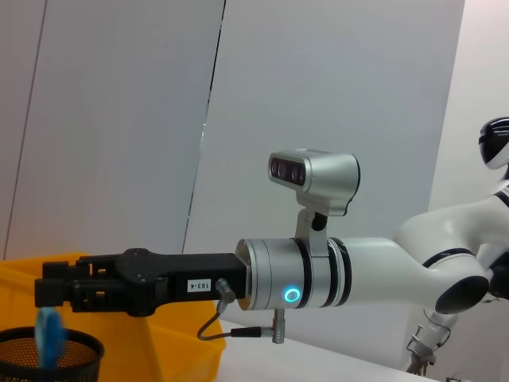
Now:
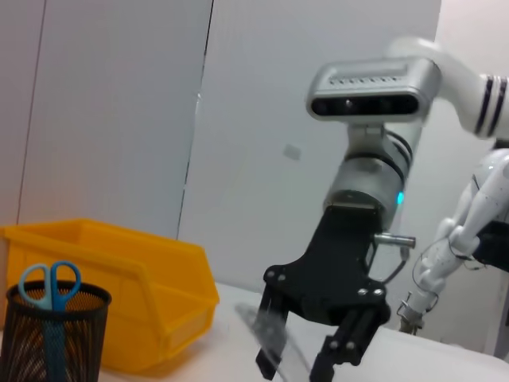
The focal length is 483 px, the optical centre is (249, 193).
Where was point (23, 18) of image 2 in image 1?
[17, 36]
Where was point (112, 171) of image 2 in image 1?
[111, 200]
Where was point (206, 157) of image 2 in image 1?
[211, 186]
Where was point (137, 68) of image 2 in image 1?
[140, 91]
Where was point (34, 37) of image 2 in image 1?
[29, 57]
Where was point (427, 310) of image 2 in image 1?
[438, 345]
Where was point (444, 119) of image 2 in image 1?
[451, 148]
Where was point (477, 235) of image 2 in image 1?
[490, 266]
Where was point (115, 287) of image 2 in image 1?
[110, 333]
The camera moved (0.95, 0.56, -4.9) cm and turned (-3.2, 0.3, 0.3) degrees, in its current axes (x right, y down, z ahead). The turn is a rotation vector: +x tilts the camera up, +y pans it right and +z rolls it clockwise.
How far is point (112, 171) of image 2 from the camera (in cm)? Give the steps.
Same point in image 1: (111, 200)
Lens distortion: small
With the camera's turn undone = (111, 200) rotated by (3.2, -0.3, -0.3) degrees = (108, 174)
Parallax in x = 108 − 112 = -4 px, too small to triangulate
Estimated depth ≈ 71.1 cm
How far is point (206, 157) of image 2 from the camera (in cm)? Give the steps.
Same point in image 1: (211, 186)
Lens distortion: small
With the camera's turn undone = (211, 186) rotated by (3.2, -0.3, -0.3) degrees = (208, 159)
Parallax in x = 208 − 206 = 2 px, too small to triangulate
Estimated depth ≈ 92.0 cm
